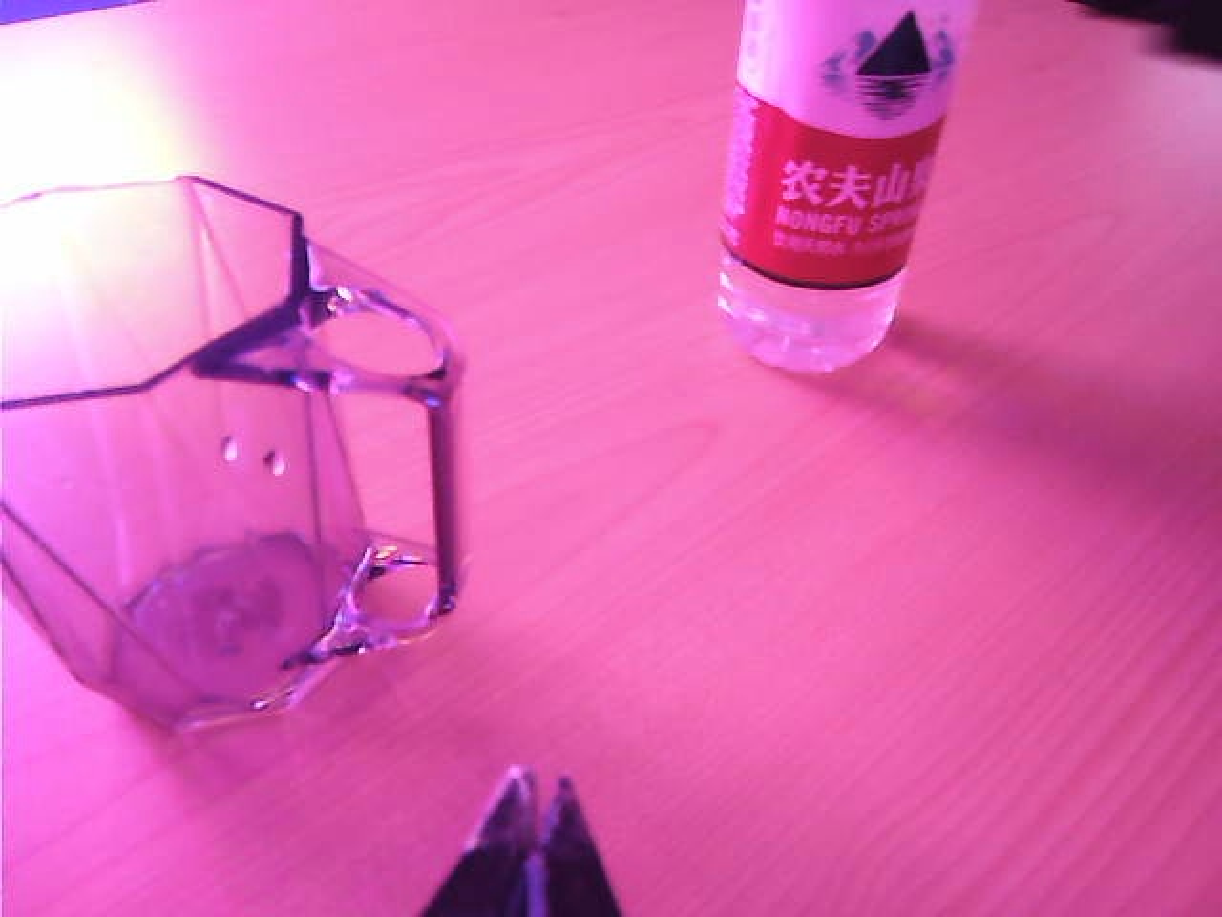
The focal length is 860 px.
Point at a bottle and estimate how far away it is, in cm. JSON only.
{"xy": [842, 94], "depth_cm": 24.7}
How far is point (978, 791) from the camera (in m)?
0.201
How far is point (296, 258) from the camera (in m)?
0.169
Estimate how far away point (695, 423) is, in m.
0.293
